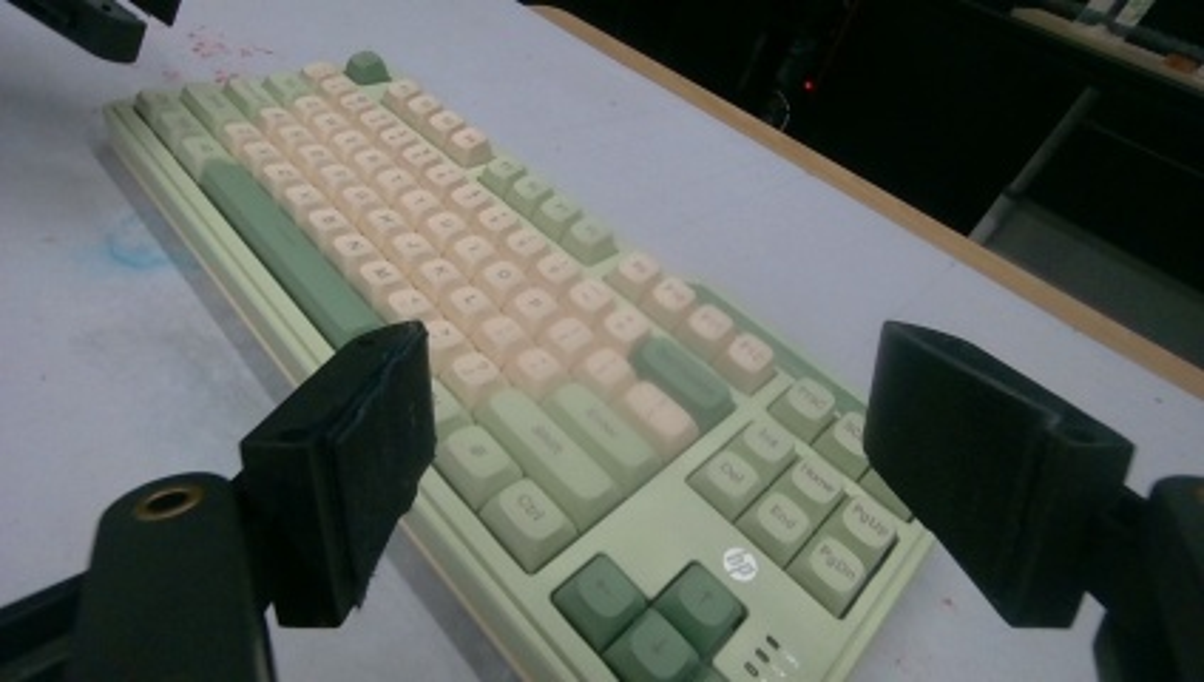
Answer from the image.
**5 centimetres: is the Ctrl key located at (529,524) wider than that?**
no

**How far off is the green space bar from whoever took this picture? In centimetres, please.**
about 20.5 centimetres

**What's the distance from my viewpoint to the keyboard? In centimetres, please.**
about 17.9 centimetres

**i need the depth for the Ctrl key located at (529,524)
In centimetres, please.**
about 16.5 centimetres

